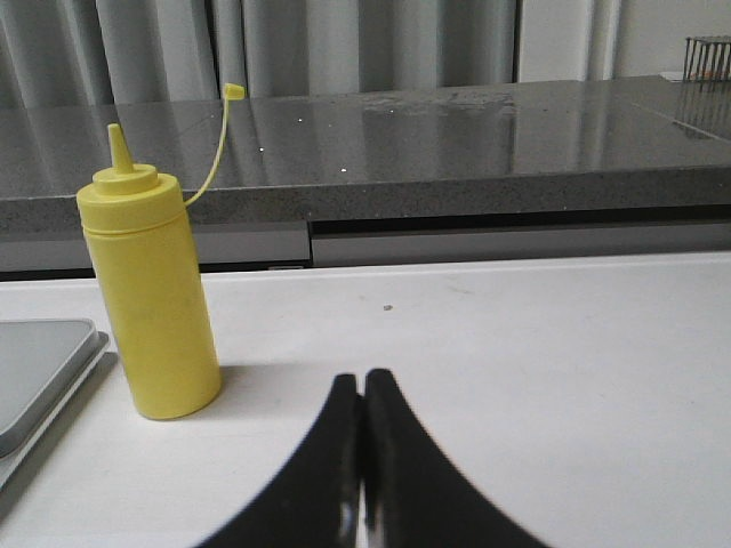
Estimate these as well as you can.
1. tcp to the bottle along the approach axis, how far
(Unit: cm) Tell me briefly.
22.2 cm in the pointing direction.
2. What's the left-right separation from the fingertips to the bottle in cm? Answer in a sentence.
It's 13.8 cm to the left.
